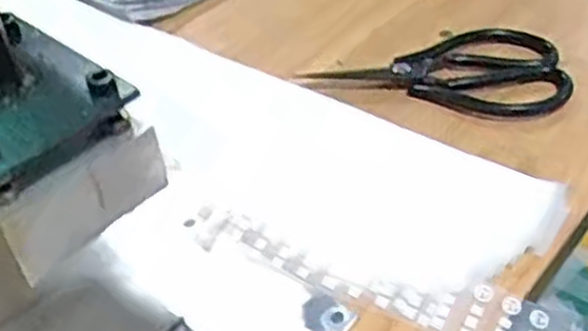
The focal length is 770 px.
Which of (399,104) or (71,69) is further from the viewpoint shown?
(399,104)

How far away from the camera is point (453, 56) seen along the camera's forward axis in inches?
21.78

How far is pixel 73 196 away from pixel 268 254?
4.94 inches

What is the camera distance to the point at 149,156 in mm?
378

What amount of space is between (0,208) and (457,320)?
22.3cm

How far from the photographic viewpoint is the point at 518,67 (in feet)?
1.781

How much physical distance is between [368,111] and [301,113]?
0.051 m

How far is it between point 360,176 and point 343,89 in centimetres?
6.2

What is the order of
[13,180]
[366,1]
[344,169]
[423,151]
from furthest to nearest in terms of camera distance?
[366,1] → [344,169] → [423,151] → [13,180]

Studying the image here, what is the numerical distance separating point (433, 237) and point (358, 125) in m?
0.092

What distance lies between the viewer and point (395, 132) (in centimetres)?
50.1

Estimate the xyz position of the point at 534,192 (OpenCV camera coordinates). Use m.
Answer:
(0.146, 0.016, 0.455)

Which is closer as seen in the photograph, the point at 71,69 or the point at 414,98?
the point at 71,69

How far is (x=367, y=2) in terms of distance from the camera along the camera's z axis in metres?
0.647

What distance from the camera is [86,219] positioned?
1.202 feet

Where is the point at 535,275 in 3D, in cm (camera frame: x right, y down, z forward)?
(13.5, 6.2, 41.9)

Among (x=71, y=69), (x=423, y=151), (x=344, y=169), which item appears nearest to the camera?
(x=71, y=69)

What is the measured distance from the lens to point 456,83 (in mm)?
536

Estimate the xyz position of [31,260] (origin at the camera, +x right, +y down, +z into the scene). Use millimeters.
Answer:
(-112, 41, 353)

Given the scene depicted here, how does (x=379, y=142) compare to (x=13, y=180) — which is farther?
(x=379, y=142)

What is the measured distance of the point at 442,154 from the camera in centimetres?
48.6

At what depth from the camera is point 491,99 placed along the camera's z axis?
0.526 metres

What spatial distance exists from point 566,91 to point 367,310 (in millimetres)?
228
